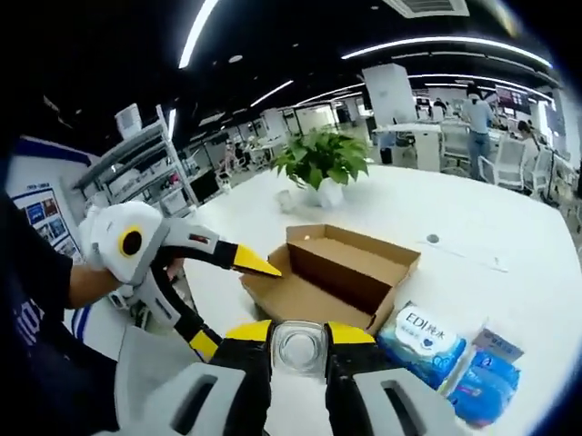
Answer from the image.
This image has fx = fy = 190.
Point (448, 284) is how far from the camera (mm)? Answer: 324mm.
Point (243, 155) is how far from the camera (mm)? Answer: 5363mm.
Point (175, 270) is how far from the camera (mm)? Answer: 187mm.
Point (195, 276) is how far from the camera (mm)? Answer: 634mm.
